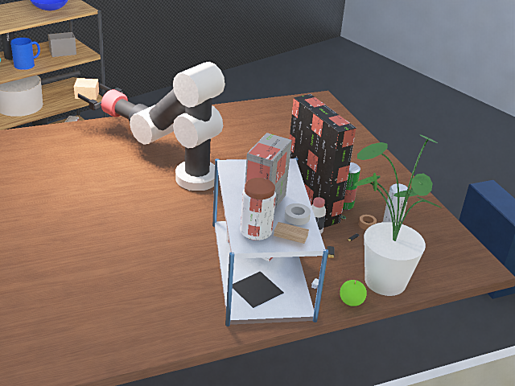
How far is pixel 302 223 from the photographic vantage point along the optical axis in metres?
1.61

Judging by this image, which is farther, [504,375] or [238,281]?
[238,281]

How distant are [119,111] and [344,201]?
0.75 metres

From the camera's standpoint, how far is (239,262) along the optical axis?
1.80 m

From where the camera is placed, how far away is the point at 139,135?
2.13 metres

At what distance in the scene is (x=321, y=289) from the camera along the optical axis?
160.2cm

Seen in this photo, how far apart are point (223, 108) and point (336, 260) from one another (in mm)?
868

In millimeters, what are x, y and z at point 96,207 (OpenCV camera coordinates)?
(-446, 39, 1975)

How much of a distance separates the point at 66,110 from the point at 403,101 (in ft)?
8.05

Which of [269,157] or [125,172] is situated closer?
[269,157]

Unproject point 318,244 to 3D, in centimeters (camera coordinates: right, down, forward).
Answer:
(13.4, 11.2, 156.3)

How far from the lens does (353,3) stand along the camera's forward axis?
5387mm

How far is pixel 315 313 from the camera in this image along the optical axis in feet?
5.39

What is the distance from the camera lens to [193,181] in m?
2.05

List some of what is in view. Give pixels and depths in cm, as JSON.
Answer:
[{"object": "tile", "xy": [257, 289], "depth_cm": 171.8}]

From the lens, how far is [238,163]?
1.81 meters

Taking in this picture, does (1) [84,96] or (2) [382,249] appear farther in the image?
(1) [84,96]

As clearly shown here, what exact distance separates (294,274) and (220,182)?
0.30 metres
